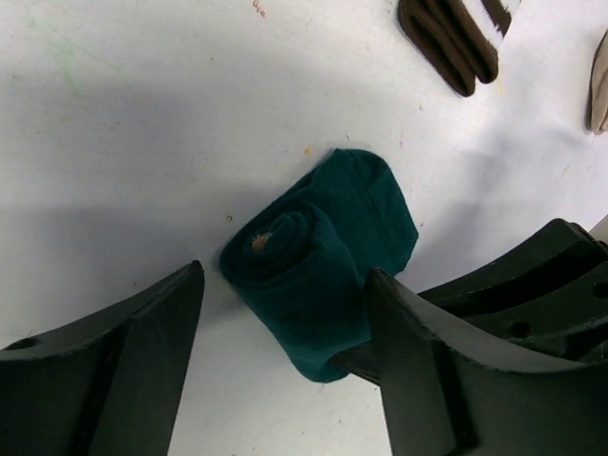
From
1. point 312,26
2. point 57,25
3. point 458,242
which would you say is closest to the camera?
point 57,25

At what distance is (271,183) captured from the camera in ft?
0.526

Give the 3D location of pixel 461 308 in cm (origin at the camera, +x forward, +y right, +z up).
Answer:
(18.0, 7.2, -3.7)

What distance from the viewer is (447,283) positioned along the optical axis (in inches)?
7.51

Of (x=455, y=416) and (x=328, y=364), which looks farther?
(x=328, y=364)

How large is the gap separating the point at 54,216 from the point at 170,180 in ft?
0.121

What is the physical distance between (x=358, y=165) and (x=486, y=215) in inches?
5.48

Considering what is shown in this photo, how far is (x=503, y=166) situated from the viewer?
264 mm

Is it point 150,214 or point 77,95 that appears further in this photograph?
point 150,214

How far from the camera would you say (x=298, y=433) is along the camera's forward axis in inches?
8.78

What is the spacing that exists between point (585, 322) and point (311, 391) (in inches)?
5.34

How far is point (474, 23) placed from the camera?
7.37 inches

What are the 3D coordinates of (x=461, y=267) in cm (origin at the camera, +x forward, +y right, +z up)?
(27.3, 10.8, -2.7)

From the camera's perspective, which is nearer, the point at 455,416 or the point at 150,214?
the point at 455,416

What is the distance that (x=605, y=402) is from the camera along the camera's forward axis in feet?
0.127

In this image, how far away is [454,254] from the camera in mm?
262

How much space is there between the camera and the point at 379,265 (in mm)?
197

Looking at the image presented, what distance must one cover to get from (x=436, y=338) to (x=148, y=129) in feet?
0.343

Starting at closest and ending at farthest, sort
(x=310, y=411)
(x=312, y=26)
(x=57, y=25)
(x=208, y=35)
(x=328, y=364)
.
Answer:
1. (x=57, y=25)
2. (x=208, y=35)
3. (x=312, y=26)
4. (x=328, y=364)
5. (x=310, y=411)

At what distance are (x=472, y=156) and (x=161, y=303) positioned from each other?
7.99 inches

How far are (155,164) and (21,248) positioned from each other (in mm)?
47

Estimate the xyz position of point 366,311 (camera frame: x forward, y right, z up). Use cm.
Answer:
(16.8, 2.6, -3.5)

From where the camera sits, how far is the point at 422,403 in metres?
0.083
